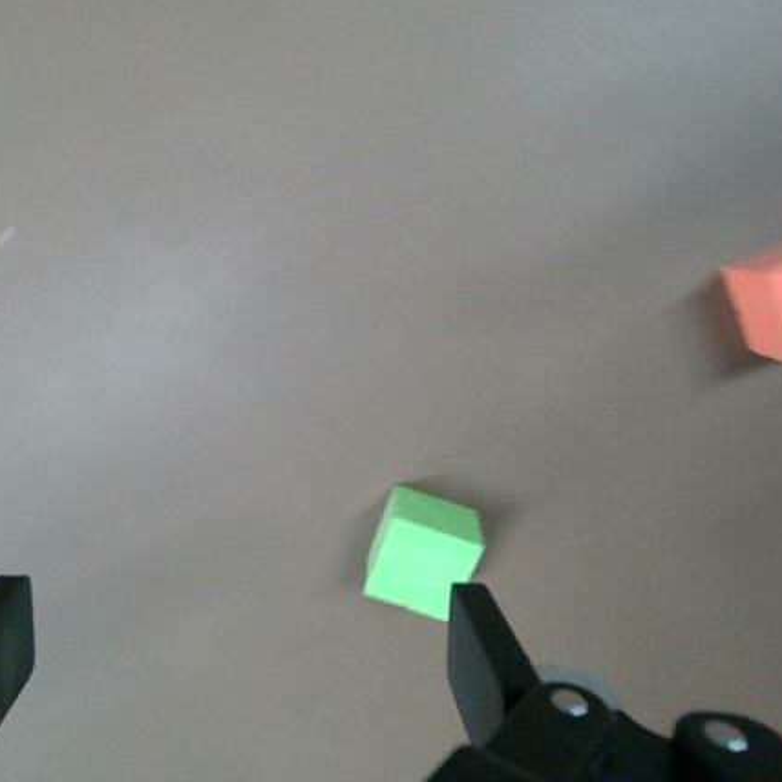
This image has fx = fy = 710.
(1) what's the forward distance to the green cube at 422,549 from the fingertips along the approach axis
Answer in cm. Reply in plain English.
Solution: 28.8 cm or so.
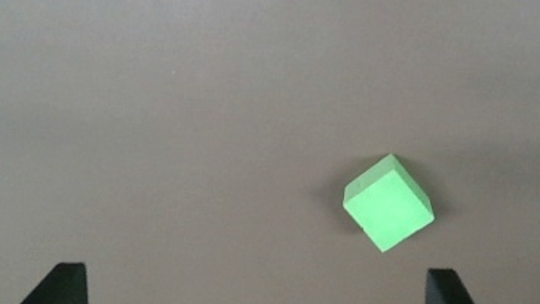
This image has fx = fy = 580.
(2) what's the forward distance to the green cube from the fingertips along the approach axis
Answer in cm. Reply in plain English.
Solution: 36.1 cm or so.
